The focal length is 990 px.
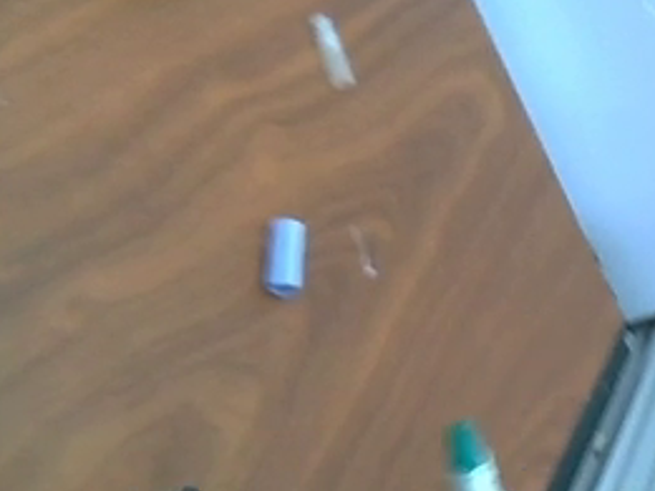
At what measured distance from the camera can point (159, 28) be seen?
1.320ft

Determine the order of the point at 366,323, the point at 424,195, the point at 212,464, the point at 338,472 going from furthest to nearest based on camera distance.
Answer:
the point at 424,195
the point at 366,323
the point at 338,472
the point at 212,464

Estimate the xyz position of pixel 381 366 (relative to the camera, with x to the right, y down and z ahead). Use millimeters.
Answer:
(25, 55, 446)

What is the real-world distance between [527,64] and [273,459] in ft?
1.325

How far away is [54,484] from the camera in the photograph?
0.306m

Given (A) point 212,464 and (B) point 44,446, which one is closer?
(B) point 44,446

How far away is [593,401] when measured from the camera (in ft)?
1.982

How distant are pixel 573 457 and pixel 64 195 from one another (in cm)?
34.6

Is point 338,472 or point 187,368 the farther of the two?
point 338,472

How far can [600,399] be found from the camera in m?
0.618

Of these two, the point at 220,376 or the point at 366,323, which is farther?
the point at 366,323

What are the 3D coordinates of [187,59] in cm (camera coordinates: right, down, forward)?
(-5.4, -7.2, 40.9)

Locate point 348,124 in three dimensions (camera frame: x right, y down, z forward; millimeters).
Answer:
(11, -57, 481)

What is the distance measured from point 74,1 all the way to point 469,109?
268mm

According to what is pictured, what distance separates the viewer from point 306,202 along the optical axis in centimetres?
44.0

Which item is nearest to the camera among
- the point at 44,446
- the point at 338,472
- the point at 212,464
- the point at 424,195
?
the point at 44,446

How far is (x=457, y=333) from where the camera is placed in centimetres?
50.3

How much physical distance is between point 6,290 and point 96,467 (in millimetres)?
62

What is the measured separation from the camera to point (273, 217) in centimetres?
42.0

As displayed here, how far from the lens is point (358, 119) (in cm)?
48.8

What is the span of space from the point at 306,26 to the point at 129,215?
0.159 m

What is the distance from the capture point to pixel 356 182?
18.62 inches

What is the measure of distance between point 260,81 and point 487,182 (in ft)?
0.597
